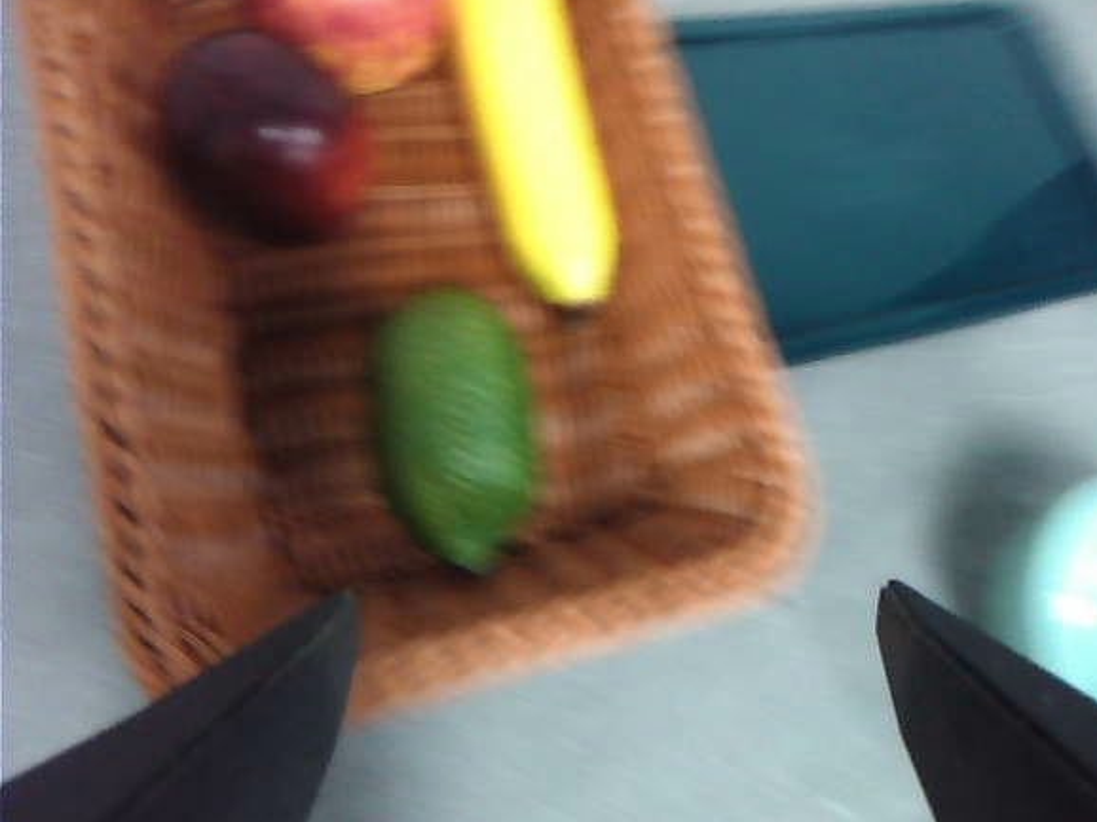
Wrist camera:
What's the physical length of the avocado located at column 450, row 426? 8.8 centimeters
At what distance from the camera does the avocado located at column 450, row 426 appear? 25.4 centimeters
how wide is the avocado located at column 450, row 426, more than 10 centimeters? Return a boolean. false
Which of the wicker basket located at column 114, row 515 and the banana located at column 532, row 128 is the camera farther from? the banana
